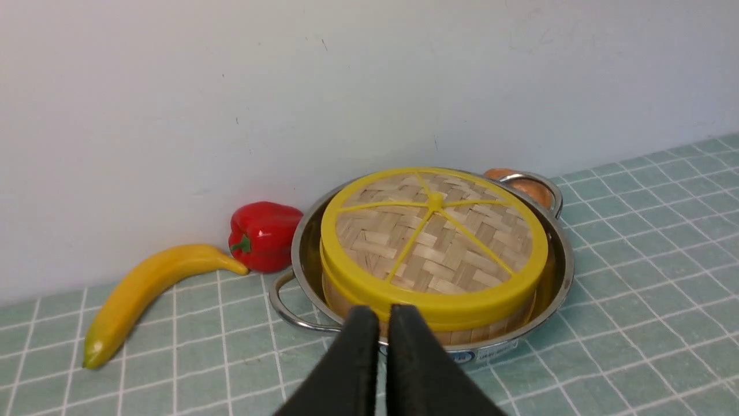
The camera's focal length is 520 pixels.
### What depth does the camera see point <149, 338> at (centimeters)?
around 52.1 centimeters

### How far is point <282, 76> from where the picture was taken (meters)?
around 0.526 meters

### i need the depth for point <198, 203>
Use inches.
around 22.8 inches

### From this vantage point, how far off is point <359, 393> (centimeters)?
around 8.0 centimeters

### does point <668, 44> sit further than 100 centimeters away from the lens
no

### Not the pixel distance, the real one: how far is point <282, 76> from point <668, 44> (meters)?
around 0.496 meters

